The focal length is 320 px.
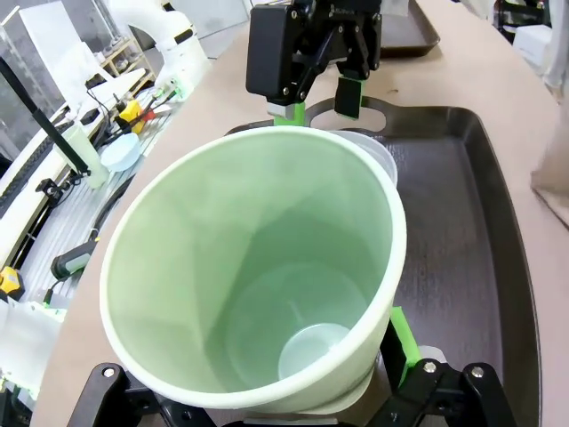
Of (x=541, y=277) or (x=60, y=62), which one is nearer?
(x=541, y=277)

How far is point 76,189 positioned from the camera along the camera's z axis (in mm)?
763

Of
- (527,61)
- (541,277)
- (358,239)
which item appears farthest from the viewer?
(527,61)

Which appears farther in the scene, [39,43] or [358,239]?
[39,43]

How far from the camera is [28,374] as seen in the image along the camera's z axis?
0.345m

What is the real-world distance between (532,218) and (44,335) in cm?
65.2

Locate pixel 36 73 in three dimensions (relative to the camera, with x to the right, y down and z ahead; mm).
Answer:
(-2280, -1333, 2047)

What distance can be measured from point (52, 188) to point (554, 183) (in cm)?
102.8

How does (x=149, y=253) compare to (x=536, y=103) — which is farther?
(x=536, y=103)

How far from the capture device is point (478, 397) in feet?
0.234

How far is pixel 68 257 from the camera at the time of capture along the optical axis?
1.695 ft

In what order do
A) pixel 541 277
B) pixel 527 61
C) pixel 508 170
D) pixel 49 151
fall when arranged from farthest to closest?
pixel 527 61, pixel 49 151, pixel 508 170, pixel 541 277

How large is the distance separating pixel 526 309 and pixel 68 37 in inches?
54.58

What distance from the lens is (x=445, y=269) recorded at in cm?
22.3

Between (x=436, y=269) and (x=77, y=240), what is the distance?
71.1cm

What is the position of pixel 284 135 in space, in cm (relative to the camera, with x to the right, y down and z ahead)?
(-0.2, -3.0, 11.3)

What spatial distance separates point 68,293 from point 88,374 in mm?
363

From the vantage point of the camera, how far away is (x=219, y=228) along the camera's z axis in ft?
0.426

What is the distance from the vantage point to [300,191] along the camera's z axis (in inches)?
5.00

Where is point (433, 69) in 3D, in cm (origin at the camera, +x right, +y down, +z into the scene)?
(21.1, -22.0, 40.3)

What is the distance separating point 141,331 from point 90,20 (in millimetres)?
4098

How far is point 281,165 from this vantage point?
0.397ft

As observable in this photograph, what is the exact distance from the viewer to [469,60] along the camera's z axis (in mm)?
400
